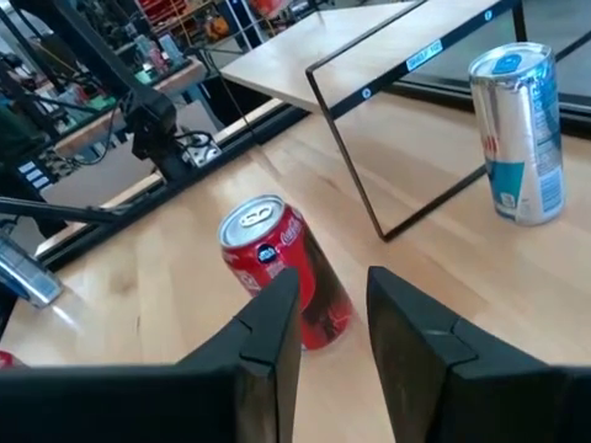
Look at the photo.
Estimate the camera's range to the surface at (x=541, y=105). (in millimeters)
265
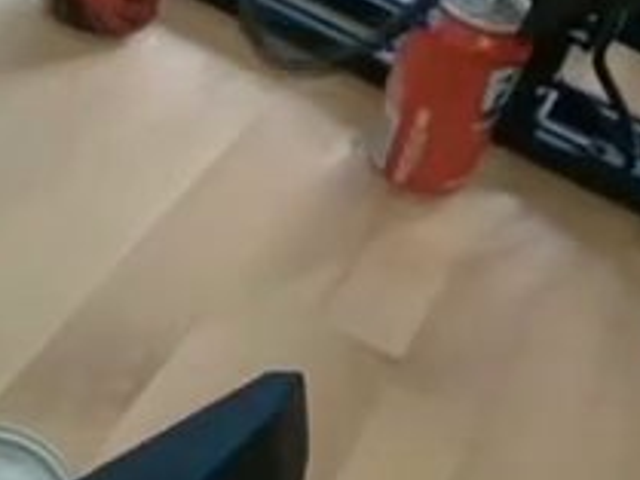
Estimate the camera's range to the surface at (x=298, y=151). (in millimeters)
581
